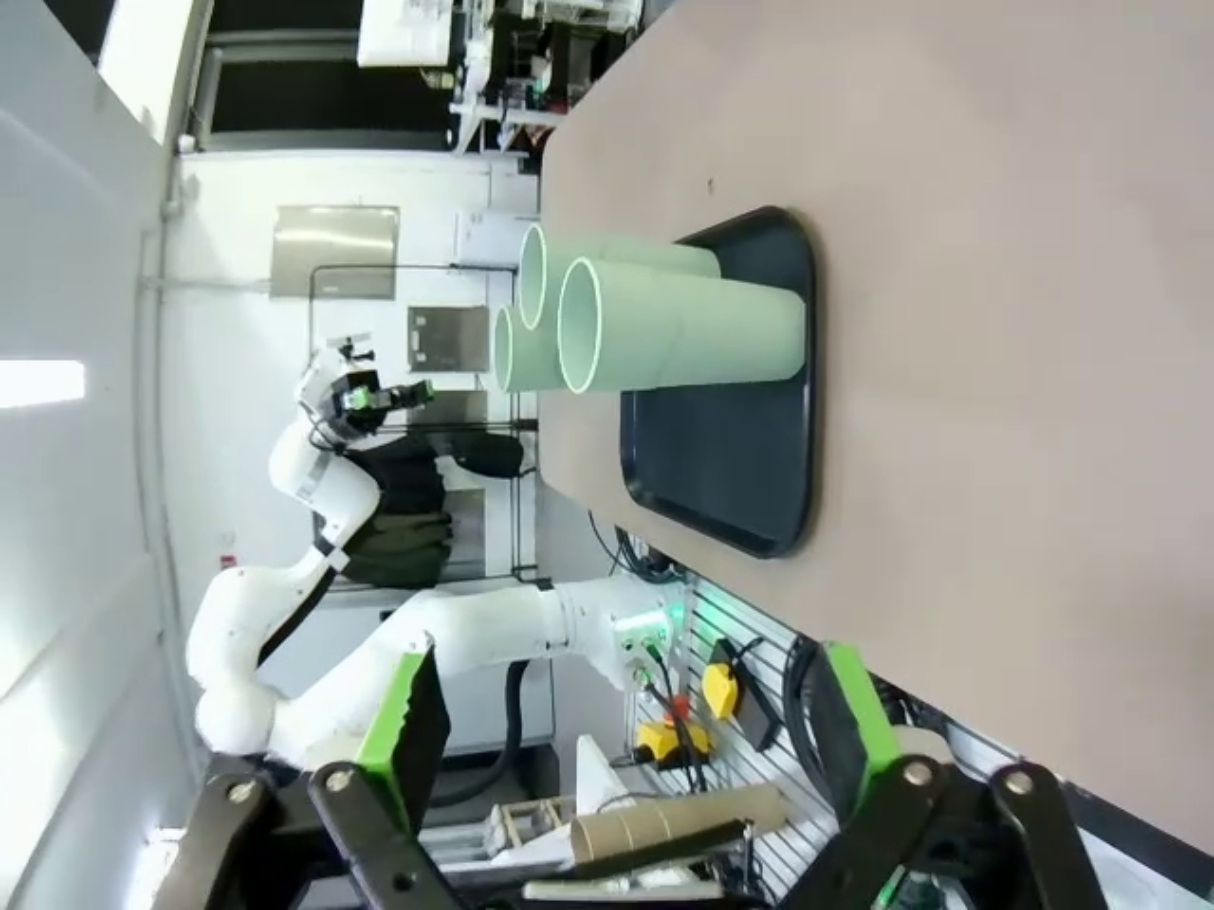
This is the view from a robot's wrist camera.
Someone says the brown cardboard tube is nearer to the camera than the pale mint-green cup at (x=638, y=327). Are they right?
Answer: no
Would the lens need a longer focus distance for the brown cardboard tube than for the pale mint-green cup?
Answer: yes
